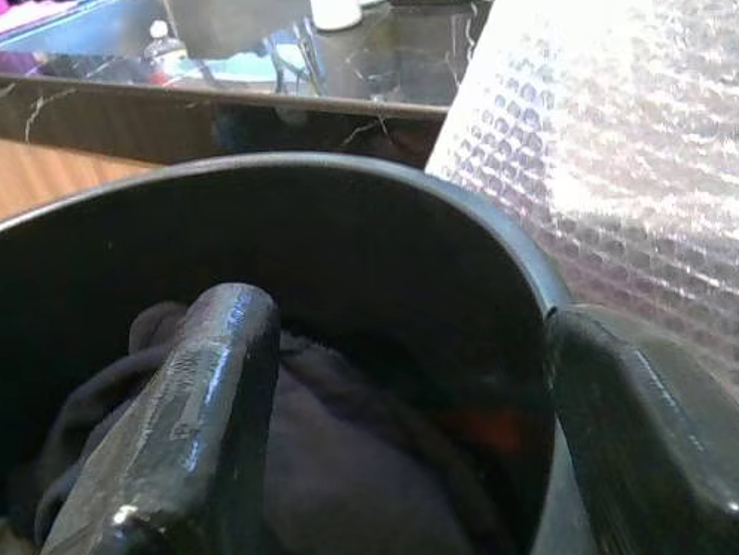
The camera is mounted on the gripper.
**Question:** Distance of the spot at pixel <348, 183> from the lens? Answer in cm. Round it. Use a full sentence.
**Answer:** The estimated depth of the spot at pixel <348, 183> from the camera is 24 centimeters.

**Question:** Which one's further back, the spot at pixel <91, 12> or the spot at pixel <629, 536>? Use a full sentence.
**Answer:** Ranking the spot at pixel <91, 12> and the spot at pixel <629, 536> by depth, the farther comes out as the spot at pixel <91, 12>.

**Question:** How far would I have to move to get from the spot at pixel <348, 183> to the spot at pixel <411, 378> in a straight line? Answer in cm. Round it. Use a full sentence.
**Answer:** The actual distance between the spot at pixel <348, 183> and the spot at pixel <411, 378> is close to 9 centimeters.

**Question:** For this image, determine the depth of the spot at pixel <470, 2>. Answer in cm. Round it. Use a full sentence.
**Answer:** From the look of it, the spot at pixel <470, 2> is 70 centimeters from the camera.

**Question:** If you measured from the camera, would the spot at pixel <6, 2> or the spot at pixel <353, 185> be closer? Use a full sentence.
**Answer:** Of the spot at pixel <6, 2> and the spot at pixel <353, 185>, the shallower in depth is the spot at pixel <353, 185>.

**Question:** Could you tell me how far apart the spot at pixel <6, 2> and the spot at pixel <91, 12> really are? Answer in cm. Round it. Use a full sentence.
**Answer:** Between the spot at pixel <6, 2> and the spot at pixel <91, 12>, the distance is 23 centimeters.

